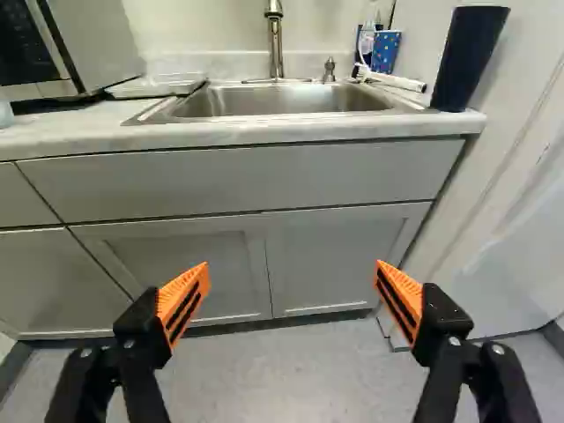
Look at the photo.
1. Confirm or deny: the smaller blue dotted cup is wider than 0.066 m.
yes
2. ok so the white tube and the sink, which one is further away from the camera in this shot
sink
3. How far away from the viewer does the tap sit? Measure in m. Round it.
0.67
4. Next: the smaller blue dotted cup or the countertop, which is closer to the camera?
countertop
5. How far off is the grey cabinets from whoever took this picture? Measure in m. Round it.
0.65
